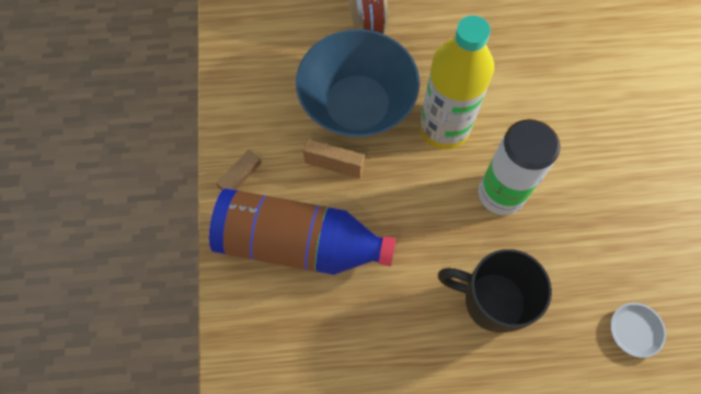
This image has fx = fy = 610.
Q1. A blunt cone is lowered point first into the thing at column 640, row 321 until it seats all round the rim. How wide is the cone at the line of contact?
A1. approx. 2.0 inches

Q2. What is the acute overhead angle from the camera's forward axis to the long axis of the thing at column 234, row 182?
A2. approx. 40°

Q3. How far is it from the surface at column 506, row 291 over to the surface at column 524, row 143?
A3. approx. 6.7 inches

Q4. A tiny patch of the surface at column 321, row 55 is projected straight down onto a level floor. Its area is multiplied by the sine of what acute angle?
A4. approx. 31°

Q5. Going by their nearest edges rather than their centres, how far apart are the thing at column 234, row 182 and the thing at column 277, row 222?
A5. approx. 0.5 inches

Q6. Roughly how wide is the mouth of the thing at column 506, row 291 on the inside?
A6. approx. 2.8 inches

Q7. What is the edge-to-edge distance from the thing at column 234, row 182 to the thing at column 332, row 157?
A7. approx. 2.0 inches

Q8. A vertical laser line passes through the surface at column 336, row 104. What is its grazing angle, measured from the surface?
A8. approx. 90°

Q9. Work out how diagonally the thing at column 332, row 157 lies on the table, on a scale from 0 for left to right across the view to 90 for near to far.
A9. approx. 17°

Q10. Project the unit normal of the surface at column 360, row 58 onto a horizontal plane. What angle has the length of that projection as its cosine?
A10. approx. 33°

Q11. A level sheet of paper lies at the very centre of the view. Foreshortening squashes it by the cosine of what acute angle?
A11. approx. 21°

